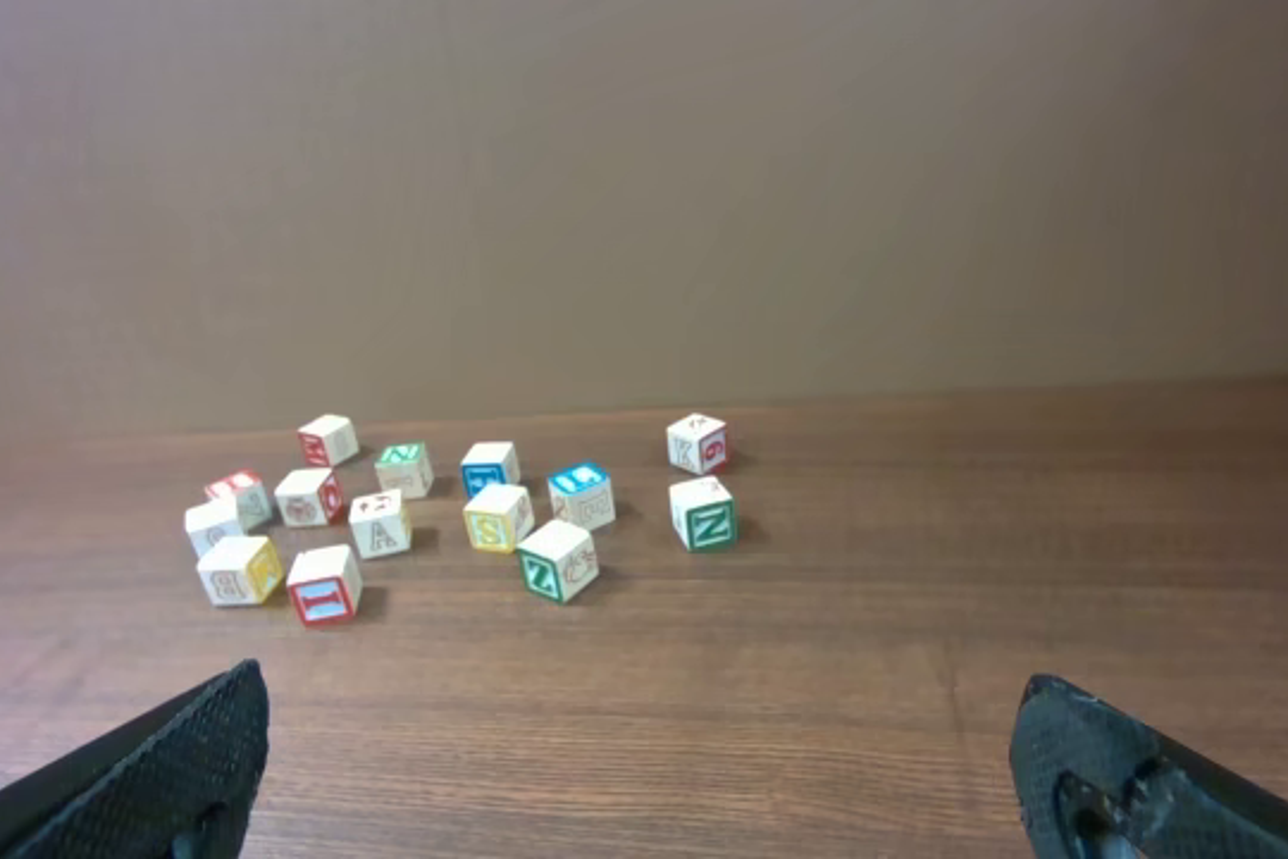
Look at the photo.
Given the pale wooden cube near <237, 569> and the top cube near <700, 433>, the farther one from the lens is the top cube.
